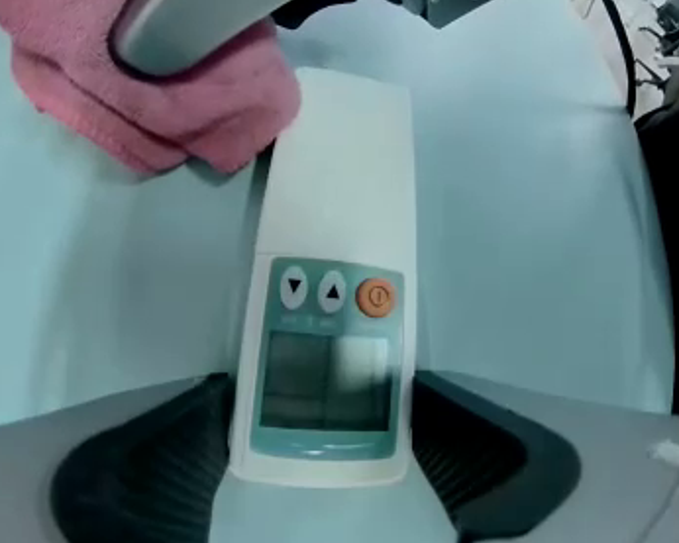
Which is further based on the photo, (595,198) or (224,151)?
(595,198)

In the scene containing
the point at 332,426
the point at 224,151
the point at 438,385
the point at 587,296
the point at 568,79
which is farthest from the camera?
the point at 568,79

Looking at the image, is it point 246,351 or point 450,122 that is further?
point 450,122

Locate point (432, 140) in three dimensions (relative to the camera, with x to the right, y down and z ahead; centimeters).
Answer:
(4.7, -6.4, 13.4)

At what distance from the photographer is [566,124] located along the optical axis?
0.161 m

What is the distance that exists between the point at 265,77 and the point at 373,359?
0.384 ft

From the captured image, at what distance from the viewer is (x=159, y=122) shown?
0.316ft

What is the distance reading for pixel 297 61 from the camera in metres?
0.130

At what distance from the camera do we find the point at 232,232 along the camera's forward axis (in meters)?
0.108

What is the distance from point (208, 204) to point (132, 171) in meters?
0.040

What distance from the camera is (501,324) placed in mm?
123

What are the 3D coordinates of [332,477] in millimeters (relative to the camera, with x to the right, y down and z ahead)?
(-1, 63, 83)

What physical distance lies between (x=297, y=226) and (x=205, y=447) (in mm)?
69

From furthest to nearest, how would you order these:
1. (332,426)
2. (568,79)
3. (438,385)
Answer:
(568,79)
(332,426)
(438,385)

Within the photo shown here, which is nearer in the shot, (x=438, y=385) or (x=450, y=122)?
(x=438, y=385)

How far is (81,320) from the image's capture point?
0.091 metres

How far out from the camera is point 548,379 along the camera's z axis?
0.123 m

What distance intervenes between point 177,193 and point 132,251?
30mm

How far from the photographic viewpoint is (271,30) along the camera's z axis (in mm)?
100

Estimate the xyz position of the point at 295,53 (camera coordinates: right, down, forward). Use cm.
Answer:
(-2.2, -11.5, 13.1)

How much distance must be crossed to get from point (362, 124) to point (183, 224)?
7.8 centimetres

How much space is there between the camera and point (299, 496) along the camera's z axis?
0.314ft

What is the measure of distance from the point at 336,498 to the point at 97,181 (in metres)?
0.159
